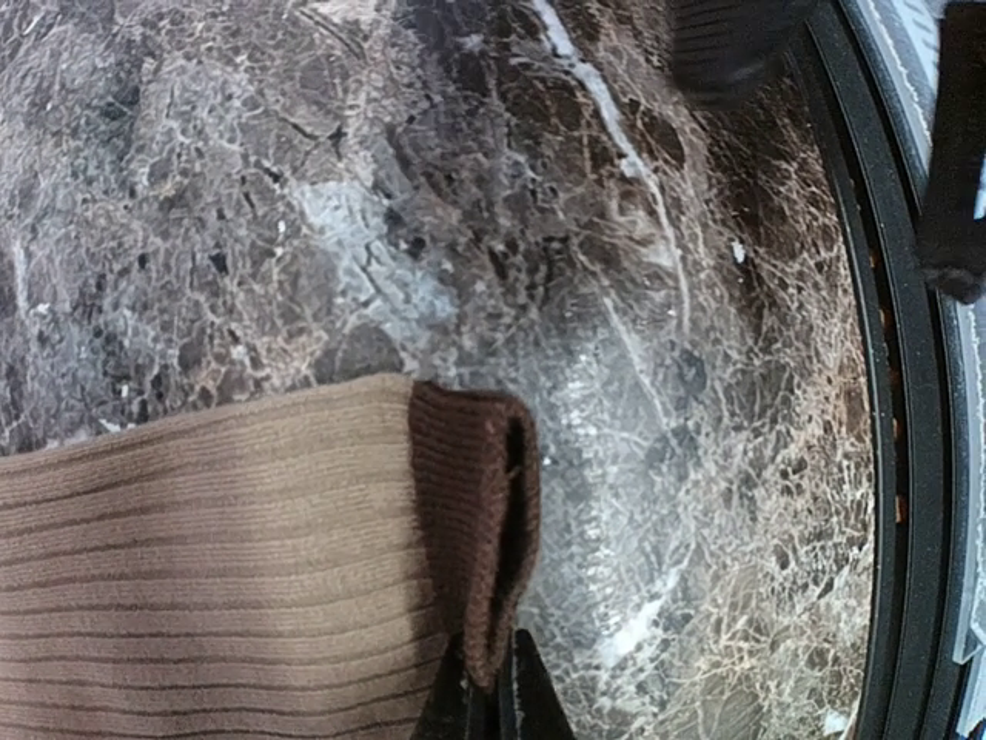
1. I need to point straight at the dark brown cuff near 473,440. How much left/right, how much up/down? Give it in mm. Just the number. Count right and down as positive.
(-3, -45)
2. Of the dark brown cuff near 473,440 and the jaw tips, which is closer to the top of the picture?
the dark brown cuff near 473,440
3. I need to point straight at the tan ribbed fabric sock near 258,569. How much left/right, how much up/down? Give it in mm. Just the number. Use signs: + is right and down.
(-42, -21)
